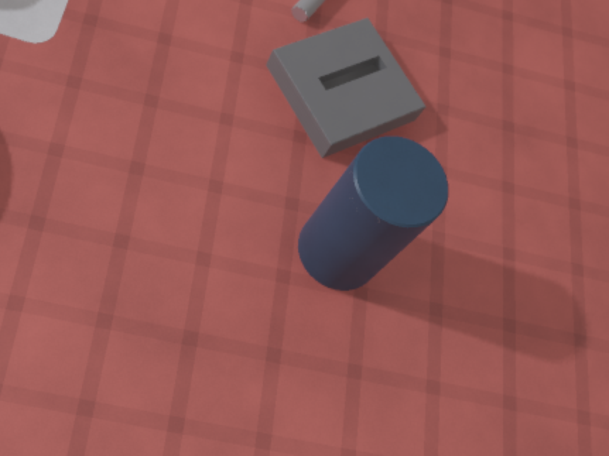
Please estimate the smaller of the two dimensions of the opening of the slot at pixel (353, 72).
roughly 8 millimeters
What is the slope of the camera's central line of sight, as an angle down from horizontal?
roughly 61°
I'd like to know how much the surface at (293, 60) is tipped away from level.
roughly 0°
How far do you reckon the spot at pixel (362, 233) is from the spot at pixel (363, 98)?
roughly 112 millimeters
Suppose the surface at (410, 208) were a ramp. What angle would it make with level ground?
roughly 0°
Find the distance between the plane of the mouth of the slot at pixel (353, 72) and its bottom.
roughly 8 millimeters
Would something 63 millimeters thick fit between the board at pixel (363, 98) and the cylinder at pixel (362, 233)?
no
